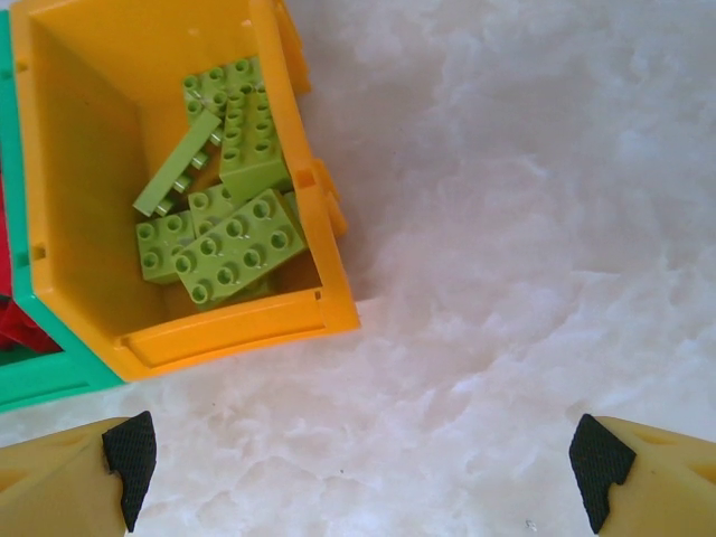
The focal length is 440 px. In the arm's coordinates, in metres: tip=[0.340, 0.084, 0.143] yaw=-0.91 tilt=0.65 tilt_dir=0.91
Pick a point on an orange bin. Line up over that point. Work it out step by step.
Orange bin: pixel (103, 66)
Going straight down, the gripper lands at: (408, 389)
Offset right in the image ≈ -0.155 m
Offset up in the image ≈ 0.172 m
Image right, in the arm's axes = (cos(yaw), sin(yaw)) = (cos(-0.91), sin(-0.91)) = (0.614, -0.790)
Image up, in the arm's axes = (-sin(yaw), cos(yaw)) = (0.790, 0.614)
Move = offset right · image right + offset up · image up = -0.155 · (0.614, -0.790) + 0.172 · (0.790, 0.614) = (0.041, 0.228) m
Target = tip + move = (0.340, 0.084) + (0.041, 0.228) = (0.381, 0.312) m
Distance to move = √(0.041² + 0.228²) = 0.232 m
Lined up before the move (within 0.02 m)? 0.232 ≥ 0.02, so no
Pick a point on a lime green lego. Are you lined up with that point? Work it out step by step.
Lime green lego: pixel (260, 235)
Going straight down, the gripper lands at: (408, 389)
Offset right in the image ≈ -0.063 m
Offset up in the image ≈ 0.072 m
Image right, in the arm's axes = (cos(yaw), sin(yaw)) = (cos(-0.91), sin(-0.91)) = (0.614, -0.790)
Image up, in the arm's axes = (-sin(yaw), cos(yaw)) = (0.790, 0.614)
Move = offset right · image right + offset up · image up = -0.063 · (0.614, -0.790) + 0.072 · (0.790, 0.614) = (0.018, 0.094) m
Target = tip + move = (0.340, 0.084) + (0.018, 0.094) = (0.358, 0.178) m
Distance to move = √(0.018² + 0.094²) = 0.096 m
Lined up (within 0.02 m)? 0.096 ≥ 0.02, so no
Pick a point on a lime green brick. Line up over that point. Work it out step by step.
Lime green brick: pixel (162, 237)
Going straight down, the gripper lands at: (408, 389)
Offset right in the image ≈ -0.125 m
Offset up in the image ≈ 0.078 m
Image right, in the arm's axes = (cos(yaw), sin(yaw)) = (cos(-0.91), sin(-0.91)) = (0.614, -0.790)
Image up, in the arm's axes = (-sin(yaw), cos(yaw)) = (0.790, 0.614)
Move = offset right · image right + offset up · image up = -0.125 · (0.614, -0.790) + 0.078 · (0.790, 0.614) = (-0.015, 0.147) m
Target = tip + move = (0.340, 0.084) + (-0.015, 0.147) = (0.325, 0.231) m
Distance to move = √((-0.015)² + 0.147²) = 0.148 m
Lined up before the move (within 0.02 m)? 0.148 ≥ 0.02, so no
